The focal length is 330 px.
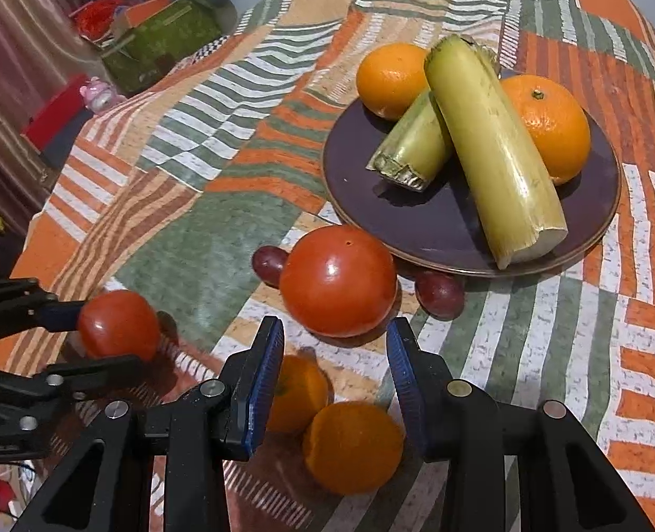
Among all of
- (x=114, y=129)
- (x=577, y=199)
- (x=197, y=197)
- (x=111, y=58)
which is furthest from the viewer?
(x=111, y=58)

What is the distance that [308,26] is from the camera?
0.345 m

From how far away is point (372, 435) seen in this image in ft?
0.325

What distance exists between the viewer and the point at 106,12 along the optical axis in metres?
0.878

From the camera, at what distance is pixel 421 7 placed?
0.291m

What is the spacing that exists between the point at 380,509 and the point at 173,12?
1621 mm

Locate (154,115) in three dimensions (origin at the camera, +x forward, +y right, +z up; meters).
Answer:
(0.282, -0.183, 0.156)

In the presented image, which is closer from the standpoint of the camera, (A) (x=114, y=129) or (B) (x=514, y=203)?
(B) (x=514, y=203)

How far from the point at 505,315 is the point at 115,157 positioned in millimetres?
368

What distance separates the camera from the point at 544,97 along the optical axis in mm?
121

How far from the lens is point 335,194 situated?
0.179 meters

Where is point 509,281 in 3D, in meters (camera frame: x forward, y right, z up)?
(0.137, 0.086, -0.008)

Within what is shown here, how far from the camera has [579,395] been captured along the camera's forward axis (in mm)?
99

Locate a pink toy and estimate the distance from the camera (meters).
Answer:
(98, 91), 0.638 meters

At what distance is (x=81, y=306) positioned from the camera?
14.7 centimetres

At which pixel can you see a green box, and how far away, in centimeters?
(157, 36), 96.8 centimeters

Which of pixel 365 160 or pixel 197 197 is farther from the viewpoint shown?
pixel 197 197

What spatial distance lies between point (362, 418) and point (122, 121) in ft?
1.179

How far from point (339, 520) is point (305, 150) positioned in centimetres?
21.3
